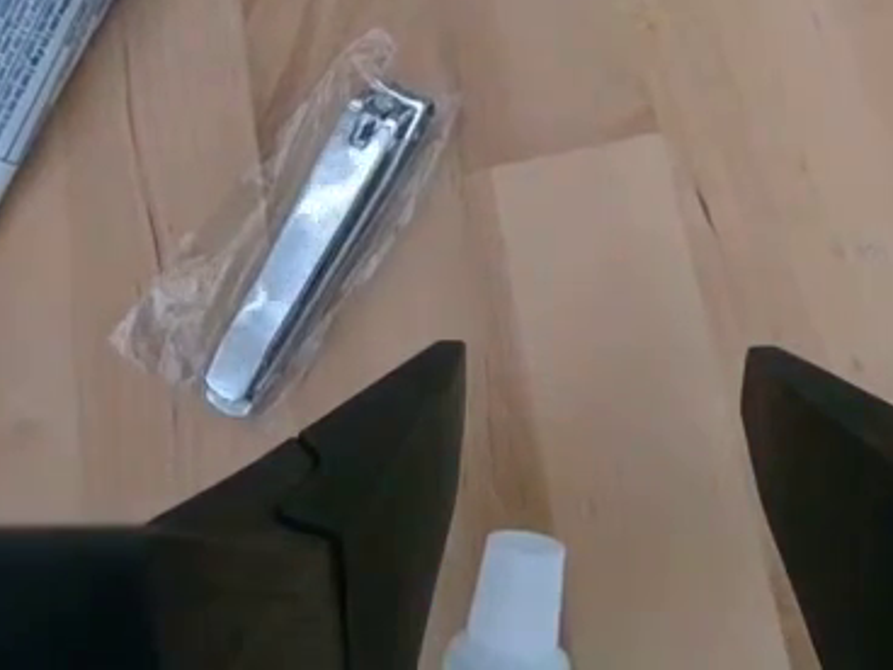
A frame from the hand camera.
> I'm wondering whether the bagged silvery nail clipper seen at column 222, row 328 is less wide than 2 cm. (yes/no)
no
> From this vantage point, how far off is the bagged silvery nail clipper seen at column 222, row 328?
approximately 173 mm
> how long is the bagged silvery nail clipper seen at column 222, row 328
approximately 82 mm
